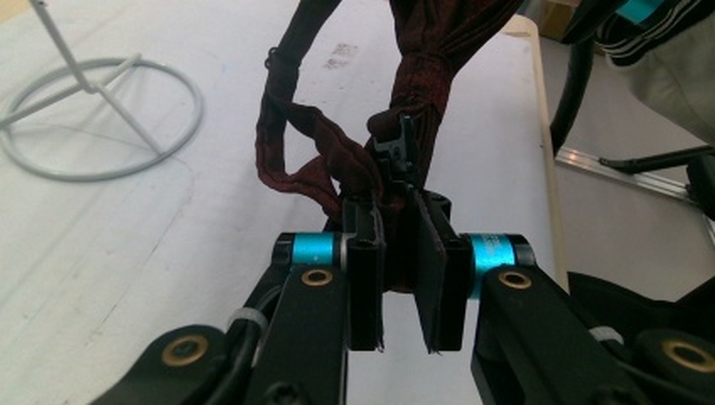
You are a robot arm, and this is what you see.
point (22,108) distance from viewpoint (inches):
10.8
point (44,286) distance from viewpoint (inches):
8.1
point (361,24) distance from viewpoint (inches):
16.4
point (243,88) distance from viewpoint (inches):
12.8
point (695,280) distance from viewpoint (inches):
41.0
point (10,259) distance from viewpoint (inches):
8.3
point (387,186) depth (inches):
3.9
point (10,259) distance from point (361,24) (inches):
14.7
